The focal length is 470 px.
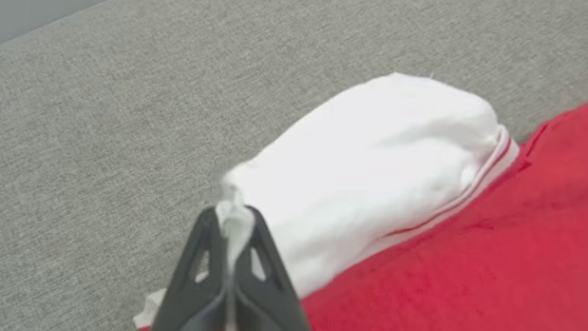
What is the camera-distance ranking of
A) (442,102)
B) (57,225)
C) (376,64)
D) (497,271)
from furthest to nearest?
(376,64) → (497,271) → (57,225) → (442,102)

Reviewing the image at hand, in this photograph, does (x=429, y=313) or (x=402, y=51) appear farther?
(x=402, y=51)

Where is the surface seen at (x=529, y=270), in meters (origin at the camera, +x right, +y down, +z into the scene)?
(0.100, 0.046, 0.216)

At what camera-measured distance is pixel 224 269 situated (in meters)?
0.09

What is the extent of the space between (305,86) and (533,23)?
0.14 meters

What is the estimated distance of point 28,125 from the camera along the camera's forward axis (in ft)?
0.71

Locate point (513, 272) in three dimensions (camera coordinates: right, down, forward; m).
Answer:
(0.093, 0.046, 0.214)

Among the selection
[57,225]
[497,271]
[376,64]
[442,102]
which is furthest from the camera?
[376,64]

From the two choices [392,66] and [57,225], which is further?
[392,66]

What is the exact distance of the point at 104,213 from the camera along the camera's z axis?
19.8cm

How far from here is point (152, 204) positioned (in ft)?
0.67

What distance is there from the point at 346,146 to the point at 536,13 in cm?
21.5

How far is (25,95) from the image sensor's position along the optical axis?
9.03 inches

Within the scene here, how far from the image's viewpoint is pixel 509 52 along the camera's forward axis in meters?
0.28

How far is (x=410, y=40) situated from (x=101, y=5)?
19.1 centimetres

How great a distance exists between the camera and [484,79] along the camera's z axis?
26.8 centimetres

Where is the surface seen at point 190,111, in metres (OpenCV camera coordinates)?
(-0.053, -0.028, 0.233)

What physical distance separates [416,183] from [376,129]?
21mm

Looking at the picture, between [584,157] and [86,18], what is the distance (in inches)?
10.94

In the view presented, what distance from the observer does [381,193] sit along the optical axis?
14.5cm

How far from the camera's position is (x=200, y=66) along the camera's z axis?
0.820 ft

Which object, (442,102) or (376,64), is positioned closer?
(442,102)

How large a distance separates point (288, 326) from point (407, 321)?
0.14 m
